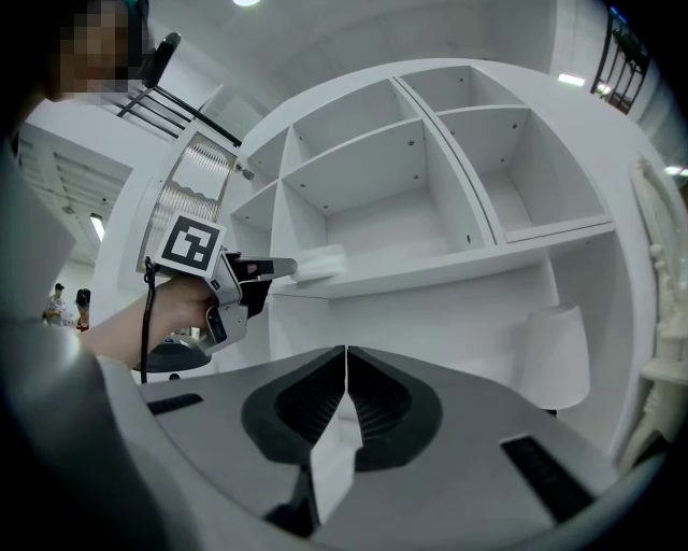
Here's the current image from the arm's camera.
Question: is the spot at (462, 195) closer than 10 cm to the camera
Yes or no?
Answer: No.

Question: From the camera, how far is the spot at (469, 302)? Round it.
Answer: Around 37 cm.

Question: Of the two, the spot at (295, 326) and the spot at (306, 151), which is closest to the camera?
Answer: The spot at (295, 326).

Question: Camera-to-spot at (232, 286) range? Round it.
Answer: Around 16 cm.

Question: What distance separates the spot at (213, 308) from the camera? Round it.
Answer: Around 16 cm.

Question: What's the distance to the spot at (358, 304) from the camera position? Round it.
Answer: Around 51 cm.

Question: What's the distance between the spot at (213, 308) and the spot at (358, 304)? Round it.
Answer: Around 40 cm.

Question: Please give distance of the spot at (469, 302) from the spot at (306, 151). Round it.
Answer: Around 79 cm.

